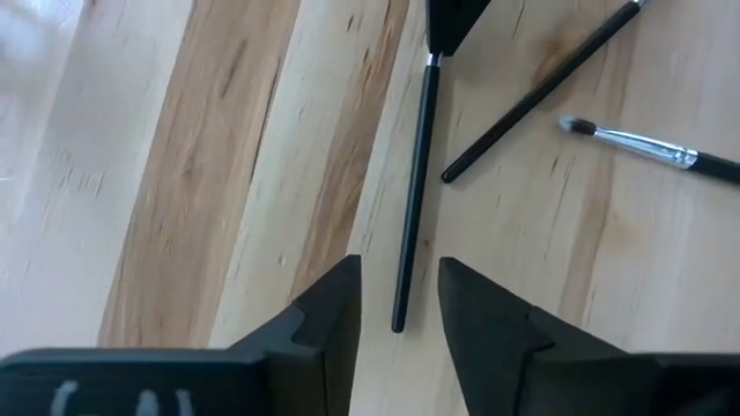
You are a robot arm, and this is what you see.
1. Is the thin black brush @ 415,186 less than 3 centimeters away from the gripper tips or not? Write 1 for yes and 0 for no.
0
